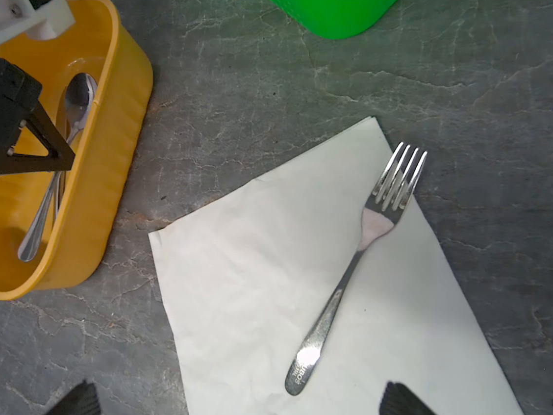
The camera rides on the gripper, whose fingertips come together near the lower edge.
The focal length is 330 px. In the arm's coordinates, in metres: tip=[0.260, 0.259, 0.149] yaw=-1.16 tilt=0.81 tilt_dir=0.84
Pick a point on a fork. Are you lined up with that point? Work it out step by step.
Fork: pixel (349, 276)
Spot straight below the gripper: (316, 348)
Gap right in the image ≈ 0.023 m
Gap up in the image ≈ 0.041 m
Image right, in the arm's axes = (cos(yaw), sin(yaw)) = (cos(-1.16), sin(-1.16)) = (0.399, -0.917)
Image up, in the arm's axes = (-sin(yaw), cos(yaw)) = (0.917, 0.399)
Move = gap right × image right + gap up × image up = 0.023 × (0.399, -0.917) + 0.041 × (0.917, 0.399) = (0.047, -0.005) m
Goal = tip + move = (0.260, 0.259) + (0.047, -0.005) = (0.307, 0.254) m
Length of the move = √(0.047² + (-0.005)²) = 0.047 m
Lined up (within 0.02 m)? 0.047 ≥ 0.02, so no
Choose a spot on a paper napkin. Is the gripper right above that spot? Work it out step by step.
Paper napkin: pixel (247, 287)
Spot straight below the gripper: (316, 348)
Gap right in the image ≈ -0.047 m
Gap up in the image ≈ 0.037 m
Image right, in the arm's axes = (cos(yaw), sin(yaw)) = (cos(-1.16), sin(-1.16)) = (0.399, -0.917)
Image up, in the arm's axes = (-sin(yaw), cos(yaw)) = (0.917, 0.399)
Move = gap right × image right + gap up × image up = -0.047 × (0.399, -0.917) + 0.037 × (0.917, 0.399) = (0.015, 0.058) m
Goal = tip + move = (0.260, 0.259) + (0.015, 0.058) = (0.275, 0.317) m
Length of the move = √(0.015² + 0.058²) = 0.060 m
Lined up (within 0.02 m)? 0.060 ≥ 0.02, so no
